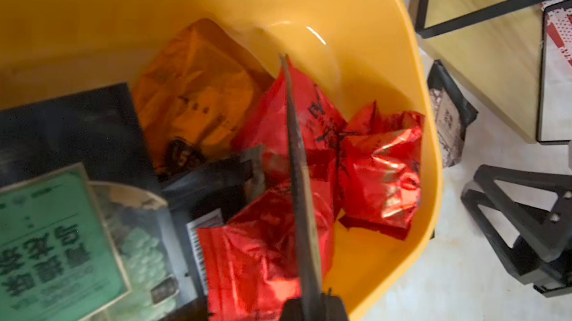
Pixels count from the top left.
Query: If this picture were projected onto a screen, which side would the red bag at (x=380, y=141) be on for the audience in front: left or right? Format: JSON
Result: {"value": "right"}
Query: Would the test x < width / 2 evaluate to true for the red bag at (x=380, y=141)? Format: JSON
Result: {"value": "no"}
